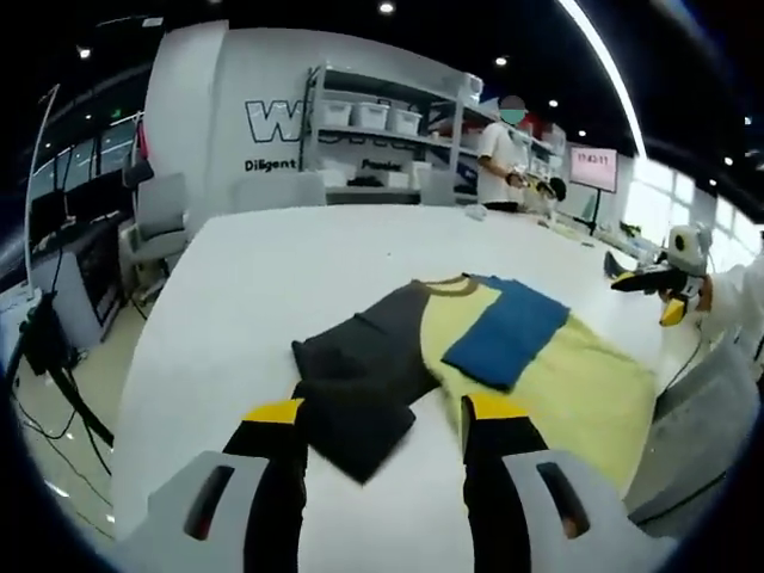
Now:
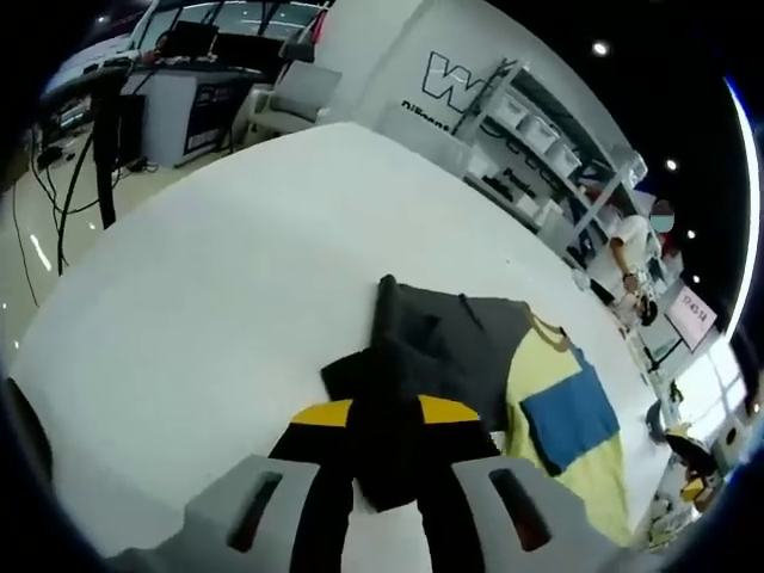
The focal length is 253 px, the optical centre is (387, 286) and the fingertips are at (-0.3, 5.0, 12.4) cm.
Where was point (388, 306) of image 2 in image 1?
[301, 364]
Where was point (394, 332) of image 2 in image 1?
[311, 380]
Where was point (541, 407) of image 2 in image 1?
[466, 350]
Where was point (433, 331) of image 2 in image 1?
[342, 358]
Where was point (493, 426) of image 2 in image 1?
[417, 393]
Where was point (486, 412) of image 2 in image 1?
[406, 389]
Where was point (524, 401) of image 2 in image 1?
[445, 356]
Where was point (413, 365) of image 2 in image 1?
[333, 402]
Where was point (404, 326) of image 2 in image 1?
[317, 370]
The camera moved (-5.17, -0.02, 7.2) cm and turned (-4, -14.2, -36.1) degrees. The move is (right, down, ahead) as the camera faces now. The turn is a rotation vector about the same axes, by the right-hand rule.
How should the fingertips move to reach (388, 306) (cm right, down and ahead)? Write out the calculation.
Same point in image 1: (301, 364)
Lens distortion: too large to triangulate
Depth by eye: about 17.9 cm
Right of the camera = (x - centre x) * depth / focal length = (388 - 387) * 17.9 / 253 = 0.1 cm
Down from the camera = (y - centre y) * depth / focal length = (306 - 286) * 17.9 / 253 = 1.4 cm
Offset = (right, down, depth) - fingertips = (0.1, 1.4, 17.9) - (-0.3, 5.0, 12.4) = (0.4, -3.6, 5.5) cm
Would the fingertips close on that exact spot? no
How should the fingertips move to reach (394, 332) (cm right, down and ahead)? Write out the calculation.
Same point in image 1: (311, 380)
Lens distortion: too large to triangulate
Depth by eye: about 16.4 cm
Right of the camera = (x - centre x) * depth / focal length = (394 - 387) * 16.4 / 253 = 0.5 cm
Down from the camera = (y - centre y) * depth / focal length = (332 - 286) * 16.4 / 253 = 3.0 cm
Offset = (right, down, depth) - fingertips = (0.5, 3.0, 16.4) - (-0.3, 5.0, 12.4) = (0.8, -2.0, 4.0) cm
Would the fingertips close on that exact spot? no
